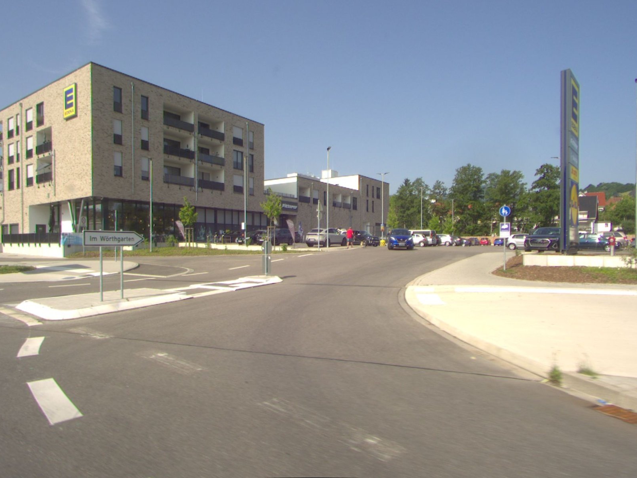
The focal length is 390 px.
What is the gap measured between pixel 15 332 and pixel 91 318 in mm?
1638

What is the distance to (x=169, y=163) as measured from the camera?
152ft

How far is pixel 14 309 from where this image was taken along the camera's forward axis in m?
9.96

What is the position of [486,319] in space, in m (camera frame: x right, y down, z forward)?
(3.30, 1.51, 7.70)

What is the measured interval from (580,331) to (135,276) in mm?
18335

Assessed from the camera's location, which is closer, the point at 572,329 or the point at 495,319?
the point at 572,329

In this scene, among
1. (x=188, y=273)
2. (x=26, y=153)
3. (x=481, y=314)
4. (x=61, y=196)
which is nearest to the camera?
(x=481, y=314)

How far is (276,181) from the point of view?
6558 cm

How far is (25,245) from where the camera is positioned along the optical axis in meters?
37.5

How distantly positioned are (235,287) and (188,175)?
1446 inches

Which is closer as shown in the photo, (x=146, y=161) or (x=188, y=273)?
(x=188, y=273)

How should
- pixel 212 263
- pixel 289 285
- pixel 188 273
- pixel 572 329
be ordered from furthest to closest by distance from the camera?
1. pixel 212 263
2. pixel 188 273
3. pixel 289 285
4. pixel 572 329

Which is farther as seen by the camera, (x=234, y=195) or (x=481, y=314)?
(x=234, y=195)

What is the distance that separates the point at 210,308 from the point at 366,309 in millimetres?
3992

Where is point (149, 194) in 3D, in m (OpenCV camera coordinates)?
(-18.05, -4.58, 41.51)

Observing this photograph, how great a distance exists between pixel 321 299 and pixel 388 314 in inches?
114

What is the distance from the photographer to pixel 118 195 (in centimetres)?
3865

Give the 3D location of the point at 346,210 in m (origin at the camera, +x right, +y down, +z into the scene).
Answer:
(5.35, -5.28, 75.79)

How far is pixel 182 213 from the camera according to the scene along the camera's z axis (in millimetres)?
35647

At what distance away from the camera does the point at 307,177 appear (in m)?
71.6

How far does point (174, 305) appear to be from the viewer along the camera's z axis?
10.5 metres

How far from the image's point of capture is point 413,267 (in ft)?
66.3

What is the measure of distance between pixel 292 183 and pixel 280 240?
90.1 feet
